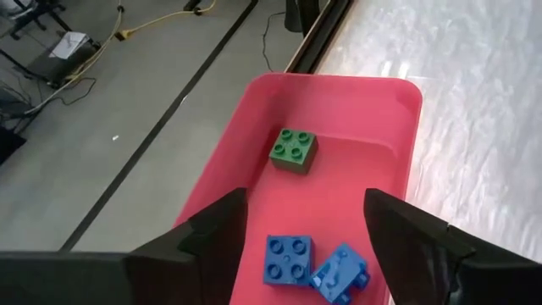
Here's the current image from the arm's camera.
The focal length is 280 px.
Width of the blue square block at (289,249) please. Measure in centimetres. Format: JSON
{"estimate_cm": 3.3}

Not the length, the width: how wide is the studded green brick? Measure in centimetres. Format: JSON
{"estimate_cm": 3.7}

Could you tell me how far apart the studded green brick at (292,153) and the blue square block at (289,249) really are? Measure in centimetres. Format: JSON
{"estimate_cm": 7.9}

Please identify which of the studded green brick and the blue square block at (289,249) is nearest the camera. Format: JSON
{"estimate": "blue square block"}

